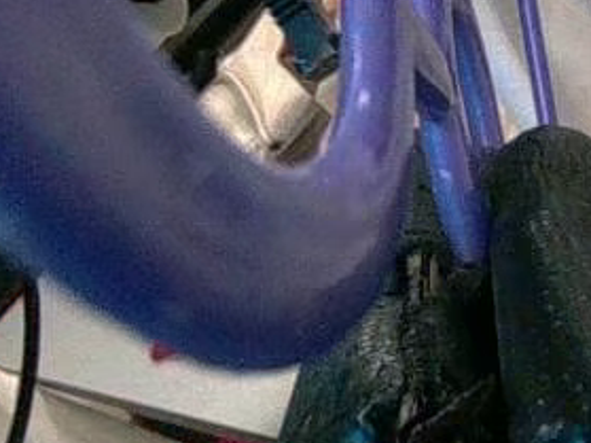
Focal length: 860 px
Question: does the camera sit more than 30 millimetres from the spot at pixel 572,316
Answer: Yes

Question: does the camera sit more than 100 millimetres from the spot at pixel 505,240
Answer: No

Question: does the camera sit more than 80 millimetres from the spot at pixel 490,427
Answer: No

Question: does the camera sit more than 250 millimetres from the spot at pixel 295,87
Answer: Yes

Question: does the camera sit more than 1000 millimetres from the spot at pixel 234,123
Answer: No

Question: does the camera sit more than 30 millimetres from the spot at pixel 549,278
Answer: Yes

